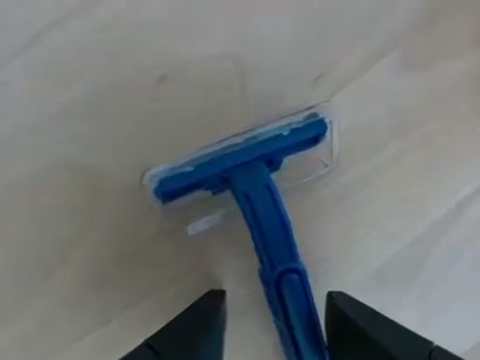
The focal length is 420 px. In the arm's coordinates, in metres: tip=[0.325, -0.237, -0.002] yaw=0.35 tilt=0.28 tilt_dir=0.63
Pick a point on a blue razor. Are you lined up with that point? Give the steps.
Blue razor: at (262, 220)
Going straight down, the gripper lands at: (273, 309)
Gap right in the image: about -0.007 m
Gap up in the image: about 0.026 m
Image right, in the arm's axes = (cos(yaw), sin(yaw)) = (cos(0.35), sin(0.35)) = (0.939, 0.343)
Image up, in the arm's axes = (-sin(yaw), cos(yaw)) = (-0.343, 0.939)
Move = gap right * image right + gap up * image up = -0.007 * (0.939, 0.343) + 0.026 * (-0.343, 0.939) = (-0.015, 0.022) m
Target = tip + move = (0.325, -0.237) + (-0.015, 0.022) = (0.310, -0.215) m
Distance to move = sqrt((-0.015)^2 + 0.022^2) = 0.027 m
Lined up (within 0.02 m)? 0.027 >= 0.02, so no
